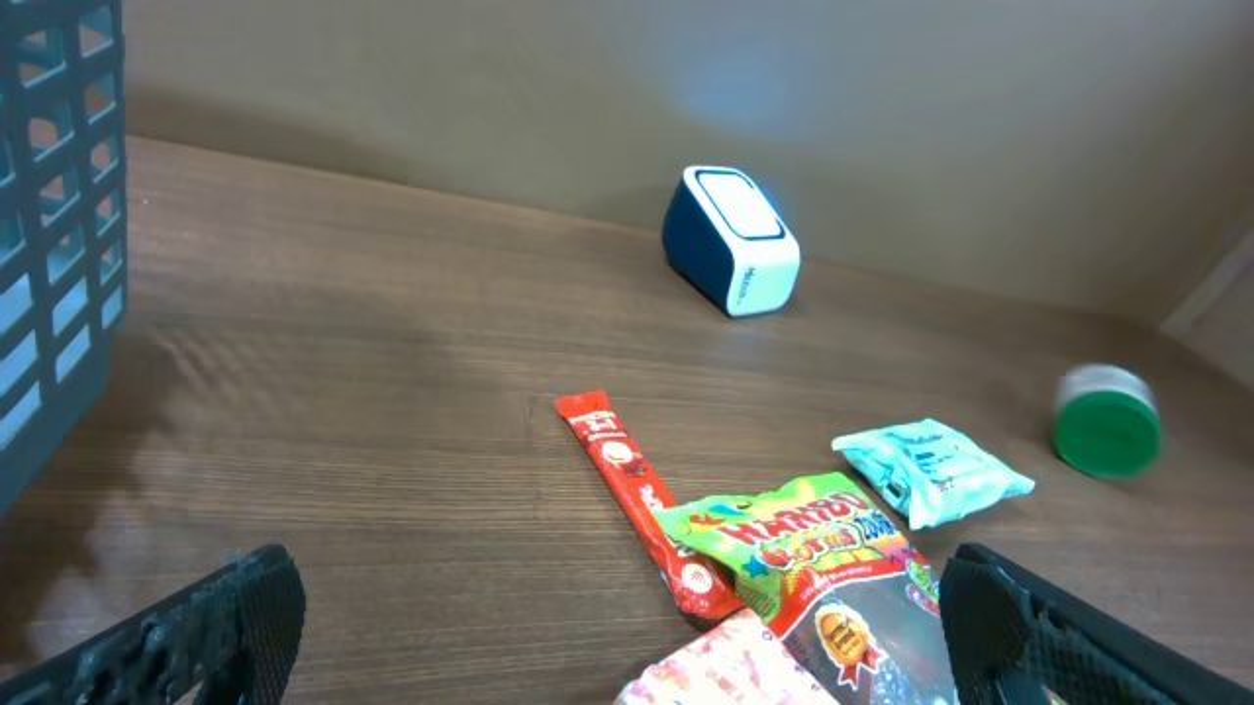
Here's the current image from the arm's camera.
Prompt: Tell me if the white-and-blue barcode scanner is wider than 2 inches.
A) No B) Yes
Response: B

Prompt: Which is nearer to the camera, would you say: the white-and-blue barcode scanner or the teal packet?
A) the teal packet B) the white-and-blue barcode scanner
Response: A

